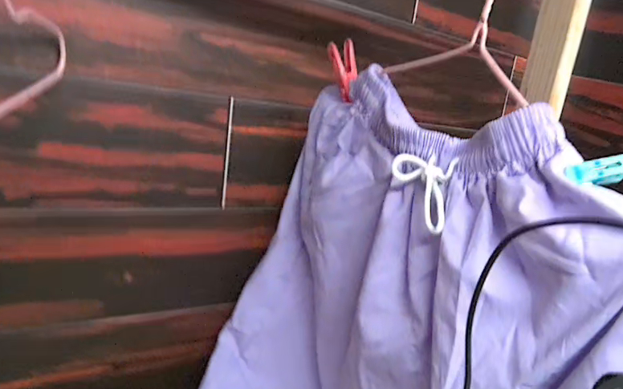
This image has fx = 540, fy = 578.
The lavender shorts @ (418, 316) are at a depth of 42.5 centimetres.
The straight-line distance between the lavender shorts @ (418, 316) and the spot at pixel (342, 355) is 12.6 centimetres.
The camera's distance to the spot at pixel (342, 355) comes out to 52.3 centimetres.
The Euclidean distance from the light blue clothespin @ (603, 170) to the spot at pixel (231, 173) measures 38.9 centimetres.
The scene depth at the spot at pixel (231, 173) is 61.5 centimetres.
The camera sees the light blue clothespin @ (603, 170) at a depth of 34.4 centimetres.
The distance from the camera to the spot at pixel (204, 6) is 55.5 centimetres.
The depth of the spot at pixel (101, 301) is 58.2 centimetres.
